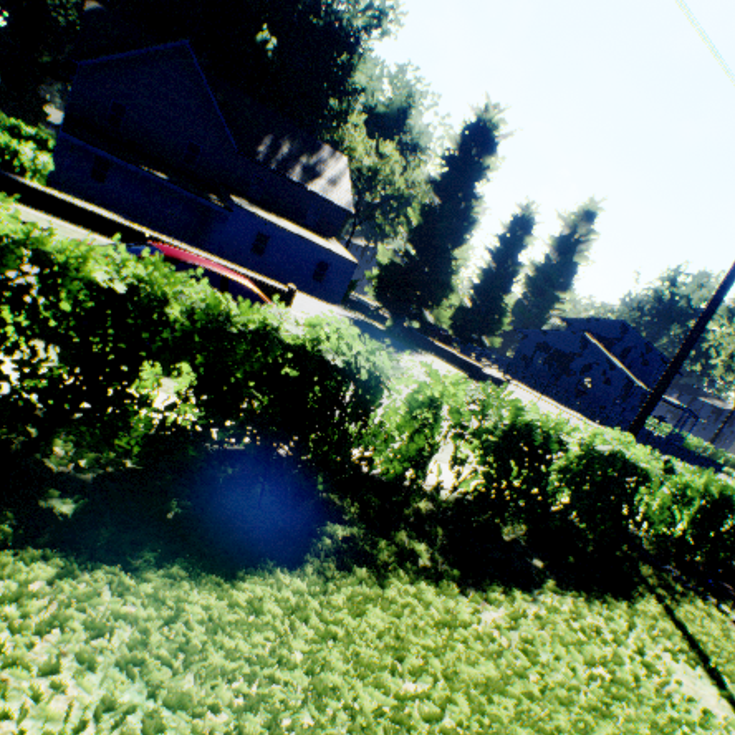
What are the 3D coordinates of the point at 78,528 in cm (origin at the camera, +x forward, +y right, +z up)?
(353, -205, -115)

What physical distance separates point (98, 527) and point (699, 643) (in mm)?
7465

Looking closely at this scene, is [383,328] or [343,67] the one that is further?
[343,67]

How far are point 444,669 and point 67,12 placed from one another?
76.4m

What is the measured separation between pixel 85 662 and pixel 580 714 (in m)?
3.78

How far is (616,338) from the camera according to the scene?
196 feet

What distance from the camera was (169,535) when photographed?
3939 millimetres

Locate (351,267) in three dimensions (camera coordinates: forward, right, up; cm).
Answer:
(4064, -132, 727)

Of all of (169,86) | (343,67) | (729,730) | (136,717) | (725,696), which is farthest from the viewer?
(343,67)

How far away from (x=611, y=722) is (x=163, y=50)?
4072 cm

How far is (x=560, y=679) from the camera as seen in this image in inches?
178

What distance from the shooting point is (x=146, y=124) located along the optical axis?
116 feet

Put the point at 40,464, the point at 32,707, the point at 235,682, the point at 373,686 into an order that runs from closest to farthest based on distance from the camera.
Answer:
the point at 32,707 < the point at 235,682 < the point at 373,686 < the point at 40,464

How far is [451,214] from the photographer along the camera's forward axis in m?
36.3

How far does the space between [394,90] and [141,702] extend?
293ft

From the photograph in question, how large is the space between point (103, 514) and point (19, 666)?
1.41m

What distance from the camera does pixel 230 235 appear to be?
116ft

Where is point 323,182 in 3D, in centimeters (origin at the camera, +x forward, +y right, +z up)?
(4365, -365, 1438)

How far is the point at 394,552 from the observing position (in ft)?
17.8

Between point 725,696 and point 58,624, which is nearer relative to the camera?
point 58,624

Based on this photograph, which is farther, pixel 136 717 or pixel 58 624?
pixel 58 624

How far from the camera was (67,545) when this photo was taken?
3.29 meters

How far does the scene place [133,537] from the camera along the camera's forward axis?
12.1 ft
